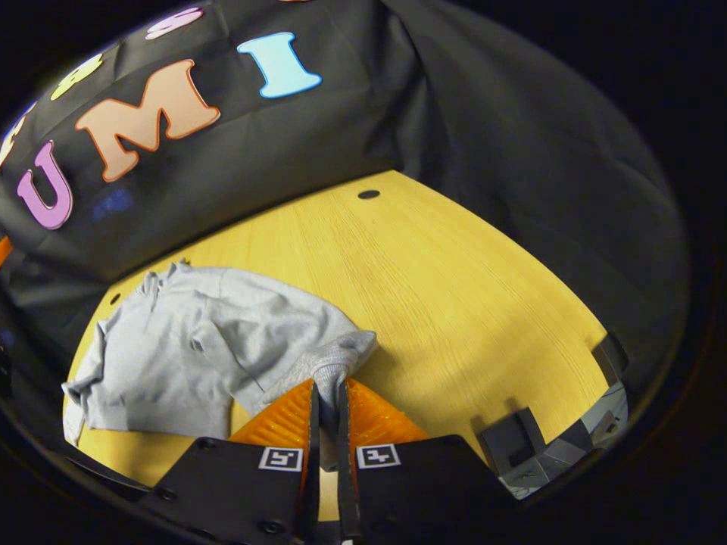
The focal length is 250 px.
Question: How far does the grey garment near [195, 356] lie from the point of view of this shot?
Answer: 27.1 cm

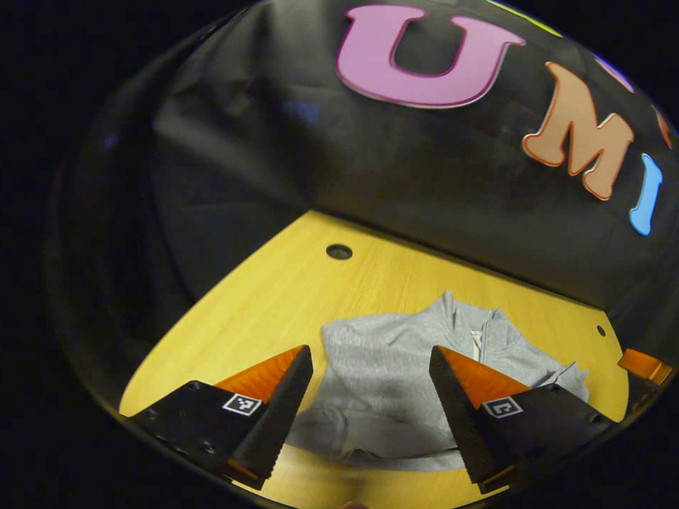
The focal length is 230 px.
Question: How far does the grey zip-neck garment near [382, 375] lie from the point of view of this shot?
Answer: 21.5 cm

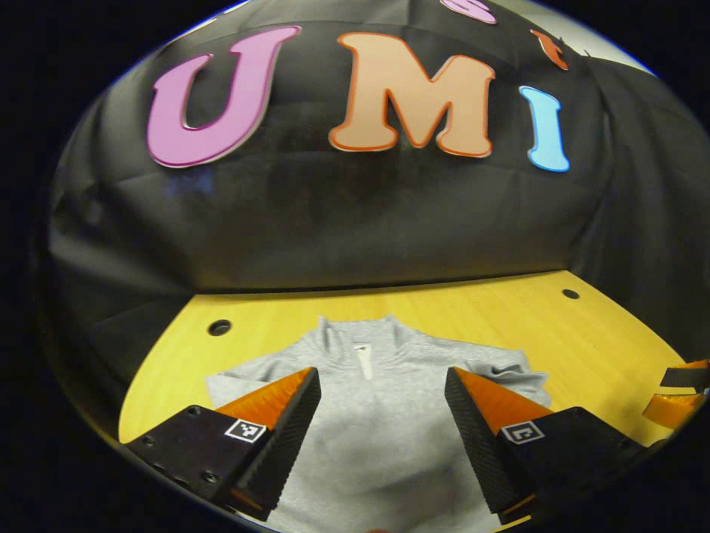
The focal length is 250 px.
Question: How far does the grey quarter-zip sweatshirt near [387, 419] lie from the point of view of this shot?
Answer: 21.3 cm

